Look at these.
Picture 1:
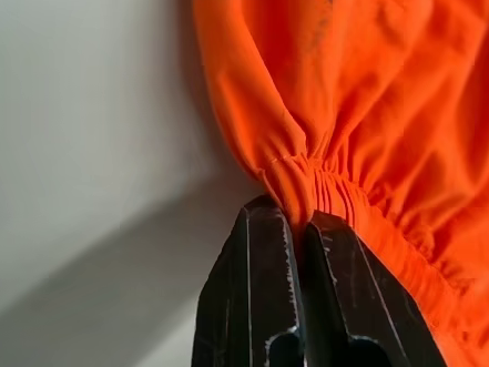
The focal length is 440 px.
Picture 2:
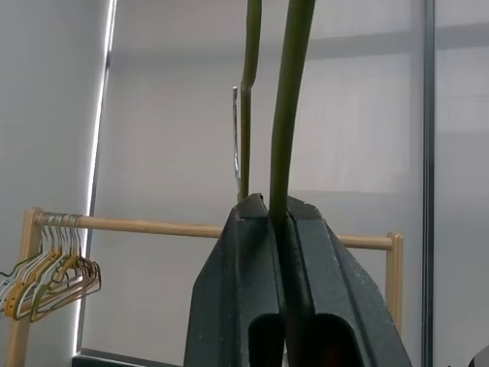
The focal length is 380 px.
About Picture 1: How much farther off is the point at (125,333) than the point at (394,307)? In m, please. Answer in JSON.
{"answer_m": 0.04}

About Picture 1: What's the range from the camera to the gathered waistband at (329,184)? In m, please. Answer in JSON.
{"answer_m": 0.10}

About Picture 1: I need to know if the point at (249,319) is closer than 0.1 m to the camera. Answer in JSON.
{"answer": true}

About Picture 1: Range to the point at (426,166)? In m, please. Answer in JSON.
{"answer_m": 0.12}

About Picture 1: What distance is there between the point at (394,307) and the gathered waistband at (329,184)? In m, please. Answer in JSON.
{"answer_m": 0.04}

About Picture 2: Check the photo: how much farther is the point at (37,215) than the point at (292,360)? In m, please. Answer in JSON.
{"answer_m": 0.74}

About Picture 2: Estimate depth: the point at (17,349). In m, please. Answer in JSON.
{"answer_m": 0.76}

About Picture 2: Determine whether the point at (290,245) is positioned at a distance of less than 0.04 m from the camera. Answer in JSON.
{"answer": false}

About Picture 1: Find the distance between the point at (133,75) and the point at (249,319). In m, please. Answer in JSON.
{"answer_m": 0.05}

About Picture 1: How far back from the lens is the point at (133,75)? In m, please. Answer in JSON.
{"answer_m": 0.09}

